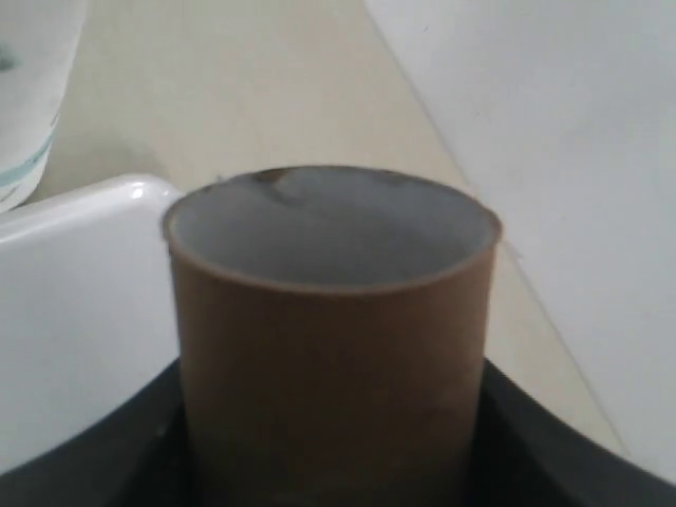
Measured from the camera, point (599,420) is 48.1 centimeters away.
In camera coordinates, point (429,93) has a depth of 49.5 centimeters.
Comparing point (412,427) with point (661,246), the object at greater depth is point (661,246).
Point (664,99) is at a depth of 36.1 centimeters.
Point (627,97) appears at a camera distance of 37.7 centimeters.
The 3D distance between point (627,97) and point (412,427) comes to 38.2 centimeters.
